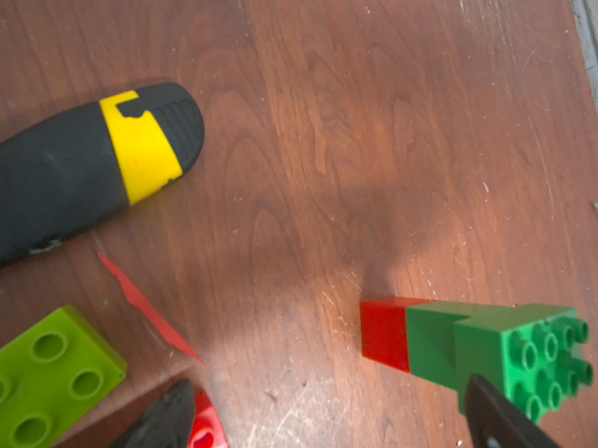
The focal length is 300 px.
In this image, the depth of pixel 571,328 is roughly 106 millimeters.
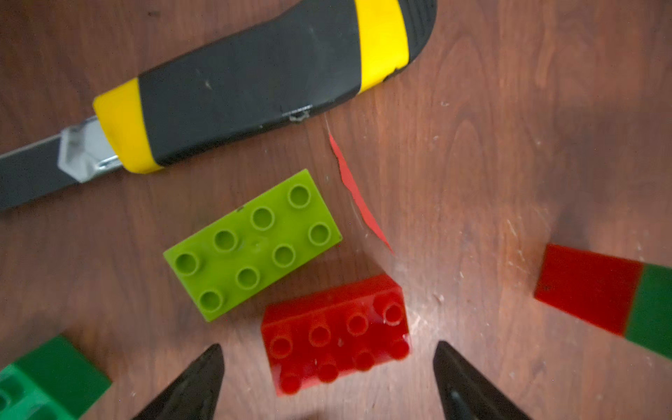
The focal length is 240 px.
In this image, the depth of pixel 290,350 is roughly 97 millimeters.
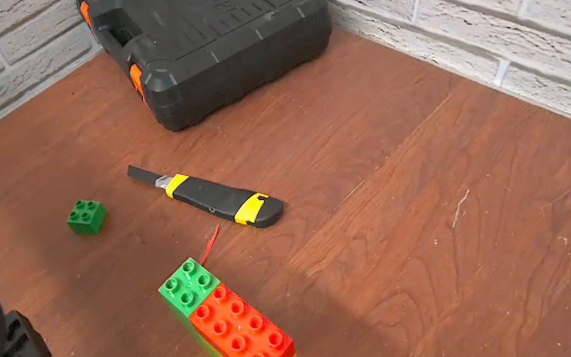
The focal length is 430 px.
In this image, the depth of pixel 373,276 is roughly 421 millimeters.
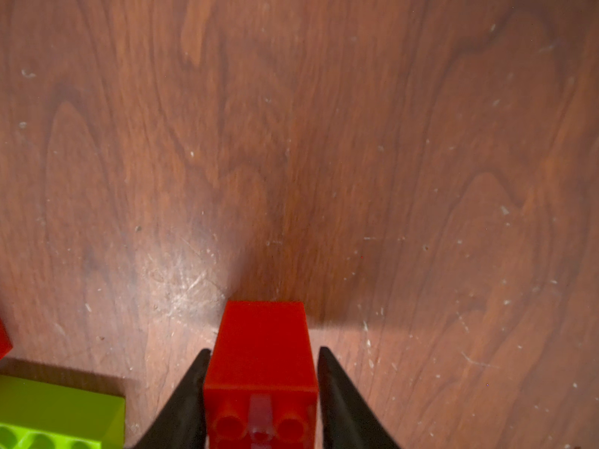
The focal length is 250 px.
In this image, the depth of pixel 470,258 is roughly 109 millimeters.
